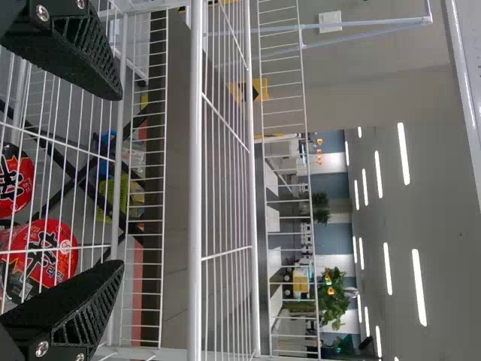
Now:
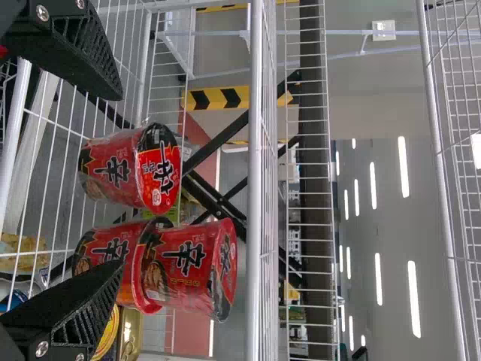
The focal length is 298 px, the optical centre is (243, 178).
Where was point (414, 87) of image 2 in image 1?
[433, 67]
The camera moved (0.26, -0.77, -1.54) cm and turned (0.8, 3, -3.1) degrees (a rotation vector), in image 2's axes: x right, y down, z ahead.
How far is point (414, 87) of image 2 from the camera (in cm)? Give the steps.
In image 1: (433, 67)
Lens distortion: small
Without the rotation = (433, 67) rotated by (-0.8, -3, 3.1) degrees = (416, 85)
Disparity in x = 416 - 414 = 2 px, too small to triangulate
Depth ≈ 150.9 cm
